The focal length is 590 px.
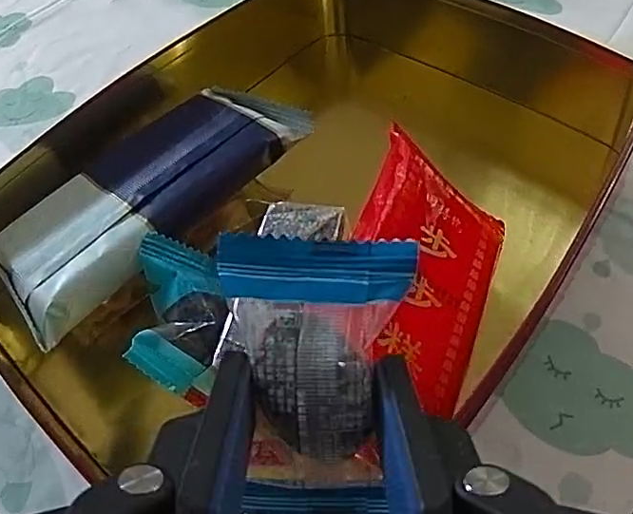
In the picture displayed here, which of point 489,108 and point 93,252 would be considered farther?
point 489,108

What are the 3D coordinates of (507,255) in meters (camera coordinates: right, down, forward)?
(0.073, 0.000, 0.216)

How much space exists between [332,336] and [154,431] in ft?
0.322

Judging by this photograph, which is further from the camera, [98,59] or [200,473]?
[98,59]

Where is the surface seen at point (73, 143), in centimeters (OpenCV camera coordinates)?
(-9.5, -4.3, 21.1)

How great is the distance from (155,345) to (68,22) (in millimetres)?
297

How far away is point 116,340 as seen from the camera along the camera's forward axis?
0.668ft

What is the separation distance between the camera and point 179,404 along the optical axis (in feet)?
0.621

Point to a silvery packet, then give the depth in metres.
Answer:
[303, 216], 0.184 metres

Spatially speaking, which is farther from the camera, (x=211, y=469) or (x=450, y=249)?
(x=450, y=249)

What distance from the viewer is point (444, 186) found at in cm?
19.7

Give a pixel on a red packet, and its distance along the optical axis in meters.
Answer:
[436, 259], 0.182 meters

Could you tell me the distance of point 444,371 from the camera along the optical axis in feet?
0.557

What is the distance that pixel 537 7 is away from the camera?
32.2cm

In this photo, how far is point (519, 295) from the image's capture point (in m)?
0.206

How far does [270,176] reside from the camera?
249 mm

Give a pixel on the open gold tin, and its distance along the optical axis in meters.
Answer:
(416, 69), 0.282 meters

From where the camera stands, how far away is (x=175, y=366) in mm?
164

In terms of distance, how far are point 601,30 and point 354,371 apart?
0.296 meters

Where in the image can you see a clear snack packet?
(316, 265)

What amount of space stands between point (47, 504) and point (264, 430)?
0.106 m
